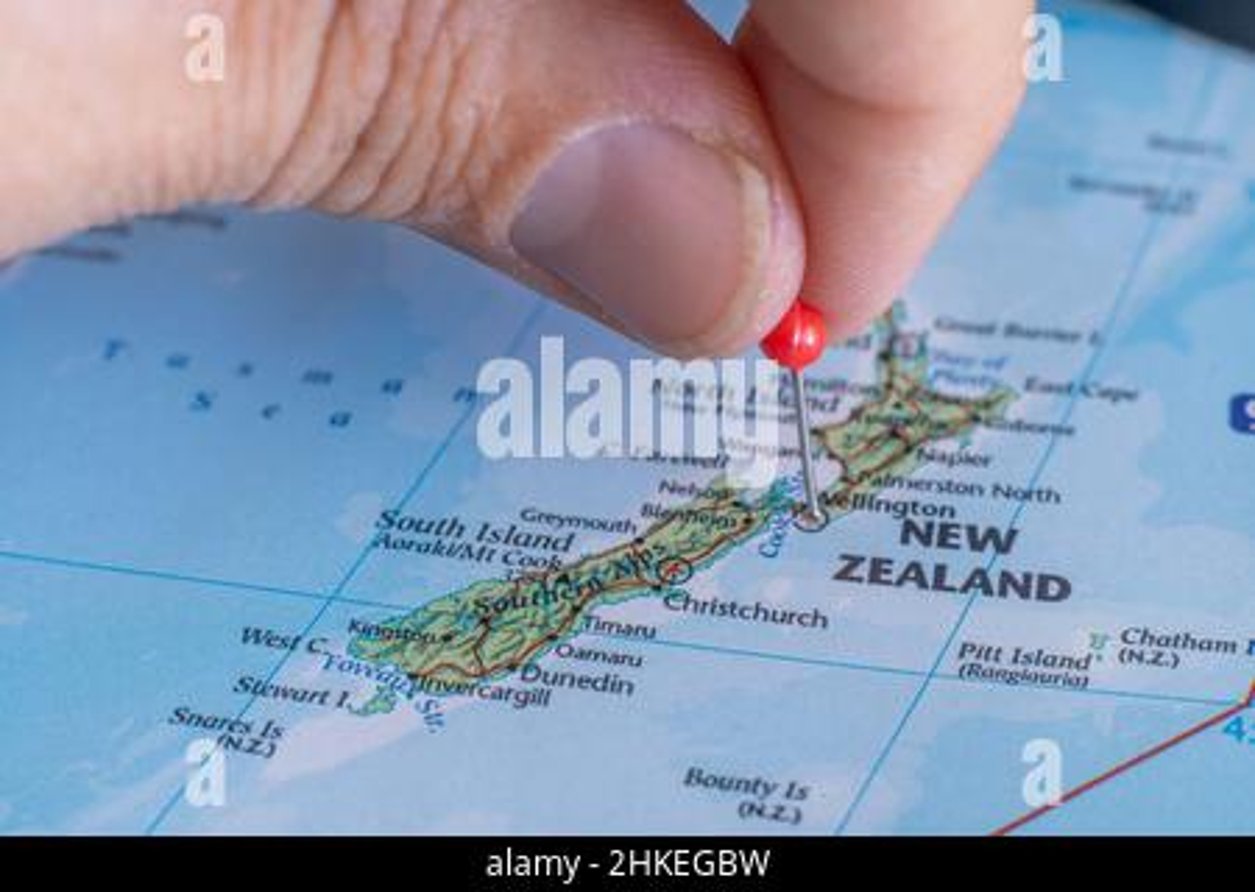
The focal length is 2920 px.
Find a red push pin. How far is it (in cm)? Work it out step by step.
Position in the image: (796, 358)
Endpoints: (796, 302), (812, 531)
Apparent size = sqrt((812 - 796)^2 + (531 - 302)^2) = 230 px
Real size: about 1.5 cm
Distance = focal length * real size / apparent size = 2920 * 1.5 / 230 = 19.0 cm
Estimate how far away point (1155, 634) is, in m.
0.18
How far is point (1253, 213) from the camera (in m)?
0.22
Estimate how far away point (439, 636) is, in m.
0.19
